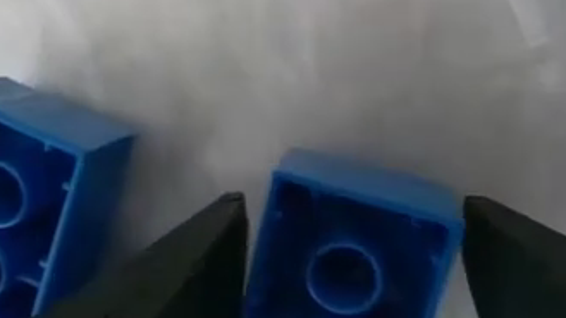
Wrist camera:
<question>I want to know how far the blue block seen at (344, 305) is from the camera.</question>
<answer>~9.4 centimeters.</answer>
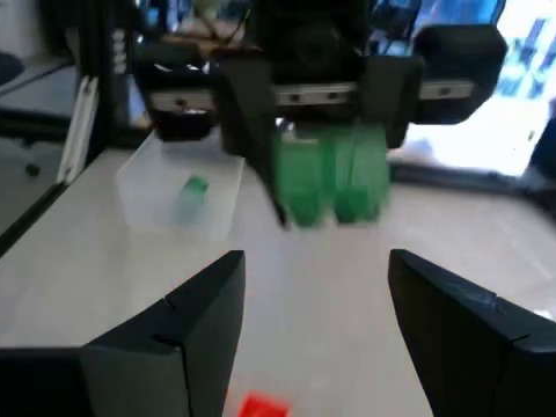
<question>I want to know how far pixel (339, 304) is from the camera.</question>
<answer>~37.3 centimeters.</answer>
